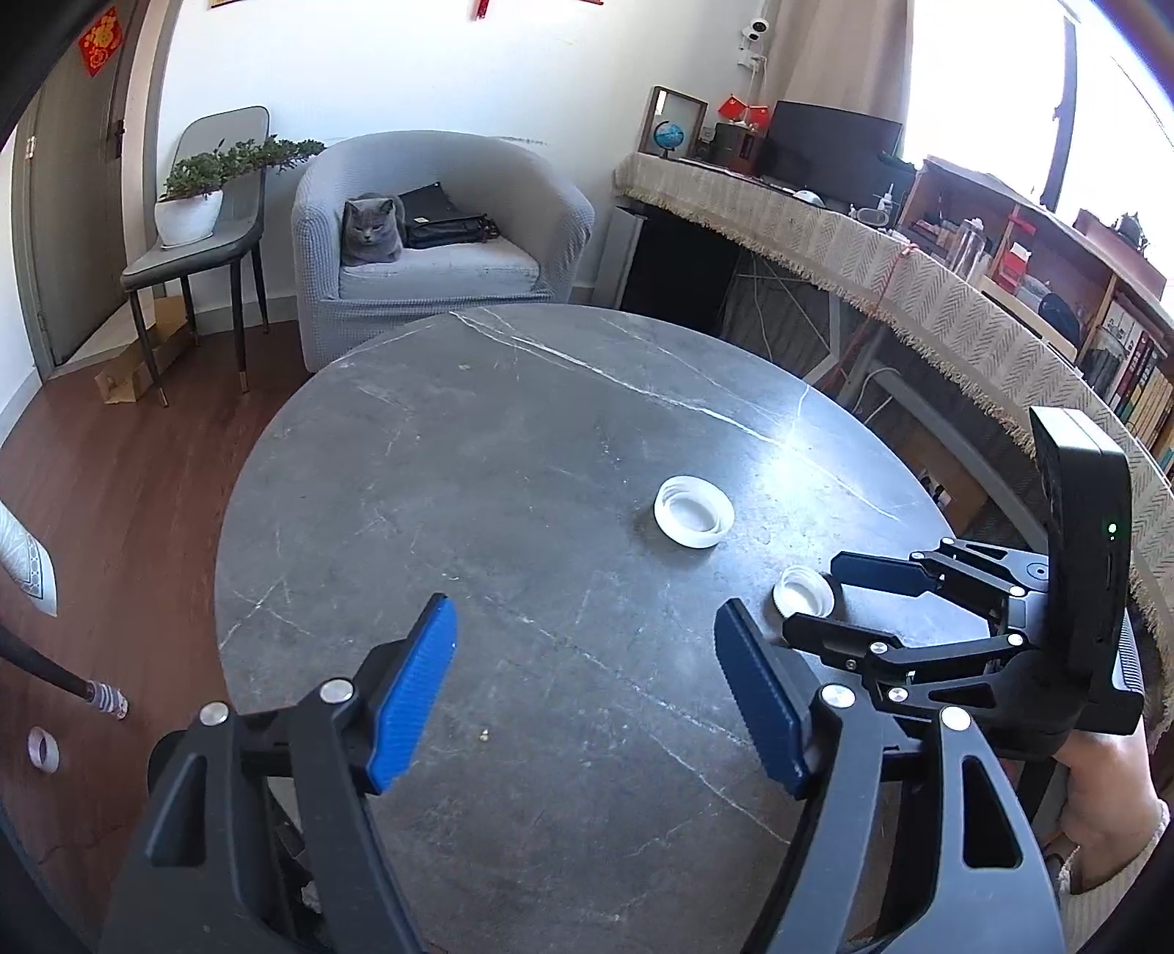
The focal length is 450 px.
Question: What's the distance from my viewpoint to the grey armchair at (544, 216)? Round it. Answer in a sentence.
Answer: The distance between the camera and the grey armchair at (544, 216) comes out to 96 cm.

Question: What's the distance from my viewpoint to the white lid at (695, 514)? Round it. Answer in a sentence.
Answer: The distance between the camera and the white lid at (695, 514) comes out to 23 cm.

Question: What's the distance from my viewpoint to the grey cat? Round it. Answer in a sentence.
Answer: The distance between the camera and the grey cat comes out to 74 cm.

